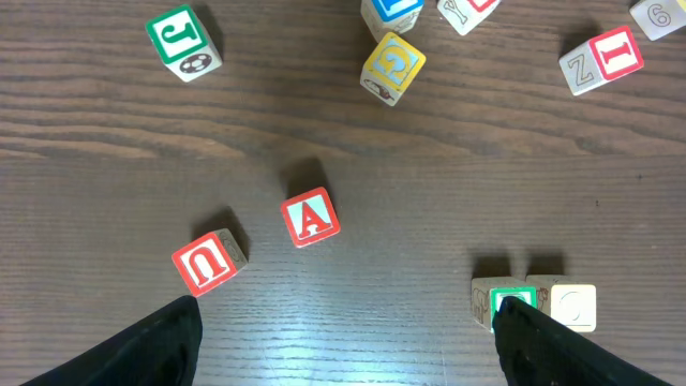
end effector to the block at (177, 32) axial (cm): 16.4
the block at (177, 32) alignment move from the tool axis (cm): 10.3 to the left, 6.8 up
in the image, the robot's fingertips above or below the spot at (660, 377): above
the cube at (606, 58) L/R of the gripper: right
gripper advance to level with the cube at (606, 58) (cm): 17.0
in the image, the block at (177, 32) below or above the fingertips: above
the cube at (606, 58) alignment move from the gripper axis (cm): 17.0 to the right, 5.3 up
